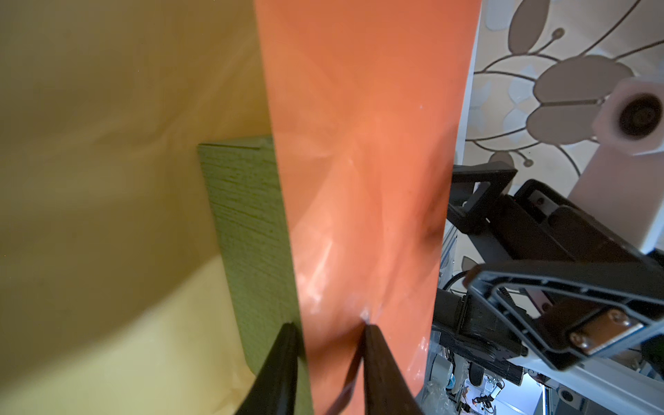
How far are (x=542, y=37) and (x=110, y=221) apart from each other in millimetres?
693

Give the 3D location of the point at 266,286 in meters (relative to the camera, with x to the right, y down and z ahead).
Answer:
(-0.028, 0.032, 0.099)

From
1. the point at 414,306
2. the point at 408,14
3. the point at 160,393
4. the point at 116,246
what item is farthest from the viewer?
the point at 414,306

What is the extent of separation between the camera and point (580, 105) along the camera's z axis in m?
0.452

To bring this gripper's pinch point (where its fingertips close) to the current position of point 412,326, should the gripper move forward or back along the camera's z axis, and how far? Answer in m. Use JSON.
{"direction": "forward", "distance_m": 0.054}

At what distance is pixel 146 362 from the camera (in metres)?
0.100

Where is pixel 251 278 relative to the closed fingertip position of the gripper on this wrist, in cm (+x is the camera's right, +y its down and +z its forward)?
(-3.6, -2.0, 1.1)

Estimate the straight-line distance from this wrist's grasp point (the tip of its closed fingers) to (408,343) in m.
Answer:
0.079

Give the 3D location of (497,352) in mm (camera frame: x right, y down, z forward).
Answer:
(260, 213, 362)

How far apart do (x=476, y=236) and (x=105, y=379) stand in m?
0.253

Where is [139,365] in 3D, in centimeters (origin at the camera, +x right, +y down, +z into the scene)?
(-8.1, 6.3, 9.8)

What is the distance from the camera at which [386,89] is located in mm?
66

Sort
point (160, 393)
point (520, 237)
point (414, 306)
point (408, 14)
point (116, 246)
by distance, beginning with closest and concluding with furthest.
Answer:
1. point (408, 14)
2. point (116, 246)
3. point (160, 393)
4. point (414, 306)
5. point (520, 237)

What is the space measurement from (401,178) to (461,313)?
411 millimetres

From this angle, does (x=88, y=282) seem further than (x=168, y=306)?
No

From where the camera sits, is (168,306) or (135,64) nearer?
(135,64)

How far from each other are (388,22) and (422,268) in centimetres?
12.1

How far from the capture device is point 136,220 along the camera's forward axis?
0.088 metres

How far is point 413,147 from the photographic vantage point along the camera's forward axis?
0.288ft

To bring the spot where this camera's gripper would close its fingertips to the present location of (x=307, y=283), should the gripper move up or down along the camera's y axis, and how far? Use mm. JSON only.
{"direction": "up", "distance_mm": 31}

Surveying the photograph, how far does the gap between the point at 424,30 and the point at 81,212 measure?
12.4cm

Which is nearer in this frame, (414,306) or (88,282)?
(88,282)

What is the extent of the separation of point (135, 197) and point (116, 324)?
4.7cm

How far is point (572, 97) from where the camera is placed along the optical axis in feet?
1.493

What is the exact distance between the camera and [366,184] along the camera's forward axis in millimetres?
71

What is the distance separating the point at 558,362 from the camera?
12.5 cm

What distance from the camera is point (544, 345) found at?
0.403 feet
